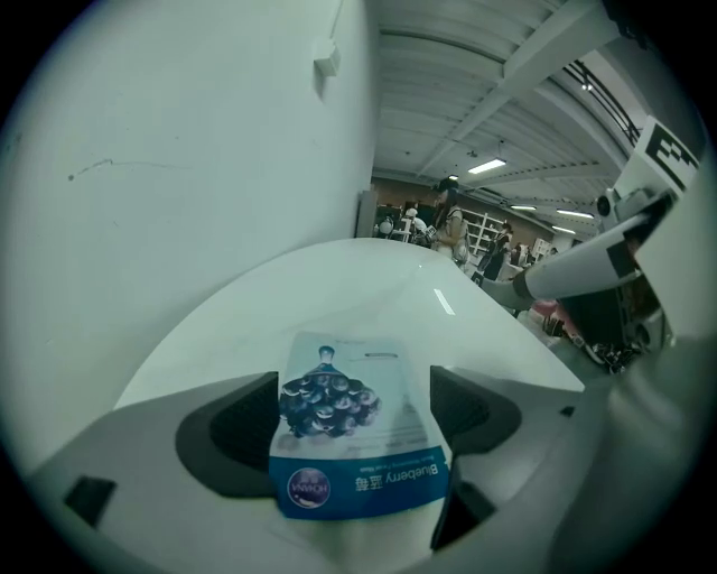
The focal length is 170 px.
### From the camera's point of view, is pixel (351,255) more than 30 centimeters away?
Yes.

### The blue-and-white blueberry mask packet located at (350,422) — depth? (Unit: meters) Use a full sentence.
The distance from the camera to the blue-and-white blueberry mask packet located at (350,422) is 0.102 meters.

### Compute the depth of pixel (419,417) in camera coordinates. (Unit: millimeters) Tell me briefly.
Along the camera's viewing axis, pixel (419,417) is 109 millimeters out.

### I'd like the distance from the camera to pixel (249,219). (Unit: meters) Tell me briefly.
Pixel (249,219) appears at a camera distance of 0.261 meters.

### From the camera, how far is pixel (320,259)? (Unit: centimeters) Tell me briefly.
Pixel (320,259) sits 41.4 centimeters from the camera.

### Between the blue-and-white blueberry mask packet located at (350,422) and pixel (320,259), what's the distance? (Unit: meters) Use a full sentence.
A straight line from the blue-and-white blueberry mask packet located at (350,422) to pixel (320,259) would be 0.364 meters long.

